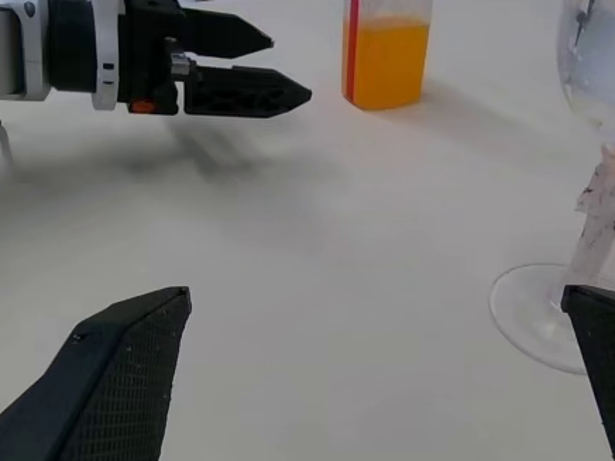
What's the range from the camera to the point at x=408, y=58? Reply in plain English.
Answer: Depth: 41.6cm.
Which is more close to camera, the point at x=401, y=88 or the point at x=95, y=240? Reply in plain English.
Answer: Pretty sure it's the point at x=95, y=240.
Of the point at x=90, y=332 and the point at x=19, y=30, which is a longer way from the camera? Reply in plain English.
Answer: The point at x=19, y=30 is the more distant one.
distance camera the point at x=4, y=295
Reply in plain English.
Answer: 25.4cm.
